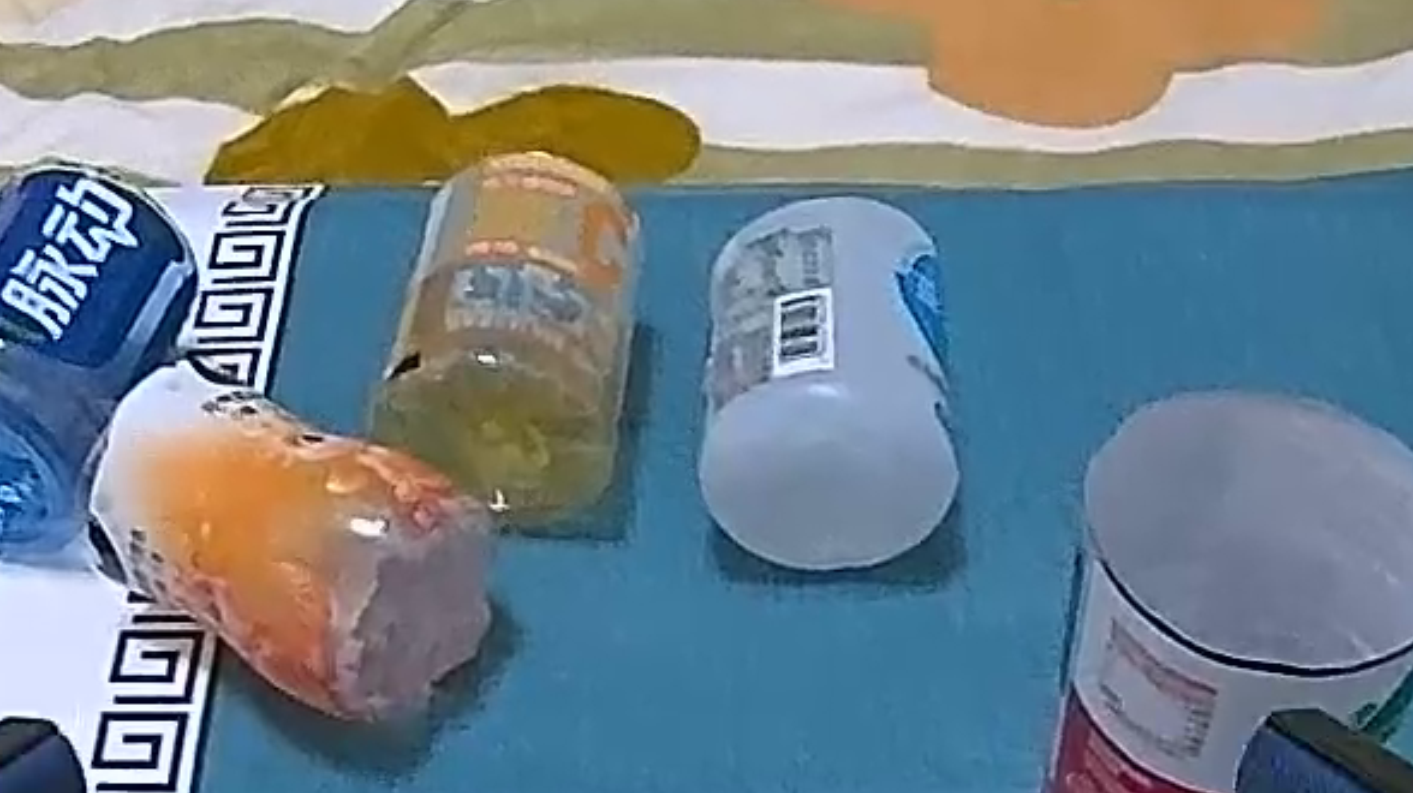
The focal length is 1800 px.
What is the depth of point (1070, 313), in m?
0.490
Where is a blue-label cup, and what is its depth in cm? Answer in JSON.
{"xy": [37, 356], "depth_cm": 40.6}
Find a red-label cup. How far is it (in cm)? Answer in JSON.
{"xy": [1202, 705], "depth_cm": 26.5}
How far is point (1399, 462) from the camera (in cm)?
28.1
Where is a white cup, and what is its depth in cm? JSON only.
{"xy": [830, 380], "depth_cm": 39.1}
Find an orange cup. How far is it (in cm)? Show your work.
Pixel: (313, 561)
Opposite edges: (93, 469), (482, 636)
Span in pixels = sqrt((482 - 93)^2 + (636 - 469)^2) = 423 px
Real span ≈ 9.4 cm
Distance from the camera = focal length * real span / span in pixels = 1800 * 9.4 / 423 = 40.0 cm
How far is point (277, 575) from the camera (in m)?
0.365
